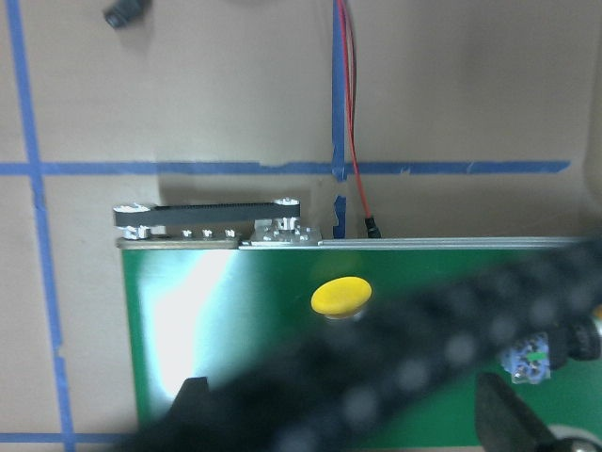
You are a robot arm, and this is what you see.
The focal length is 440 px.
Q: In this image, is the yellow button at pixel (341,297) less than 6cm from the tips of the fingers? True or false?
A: false
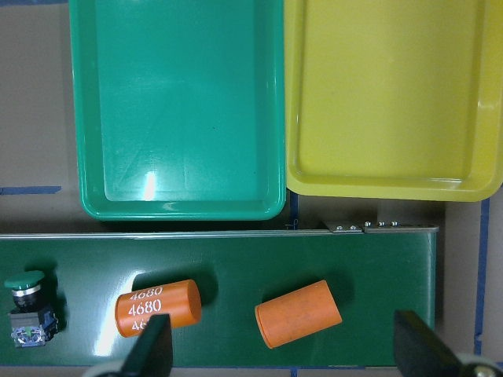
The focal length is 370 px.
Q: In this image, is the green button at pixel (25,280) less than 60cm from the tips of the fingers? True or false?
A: true
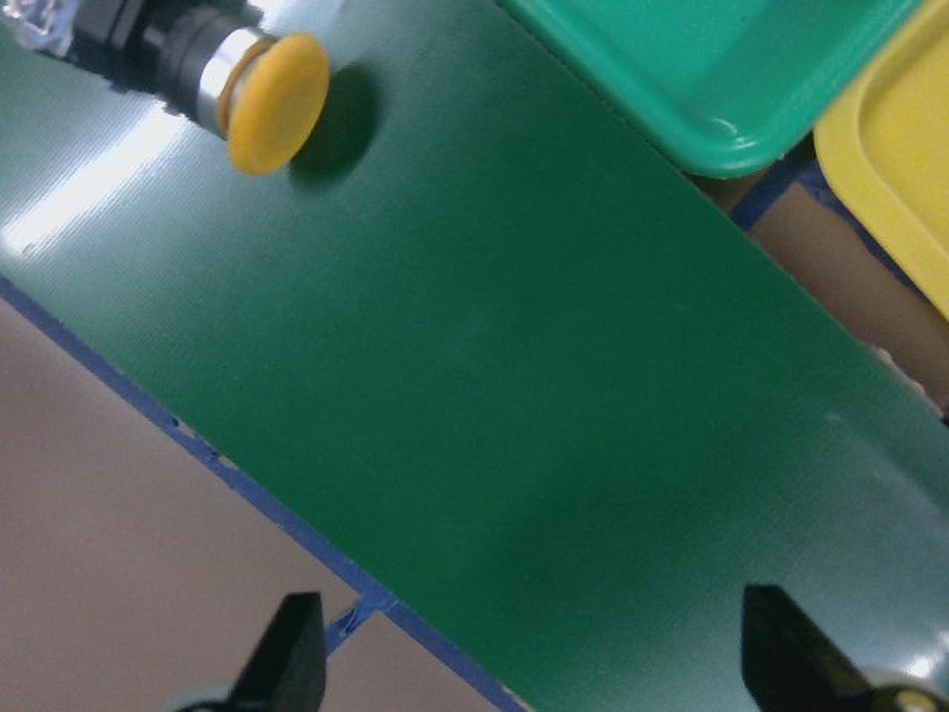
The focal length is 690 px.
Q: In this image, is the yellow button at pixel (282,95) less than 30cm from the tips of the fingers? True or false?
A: true
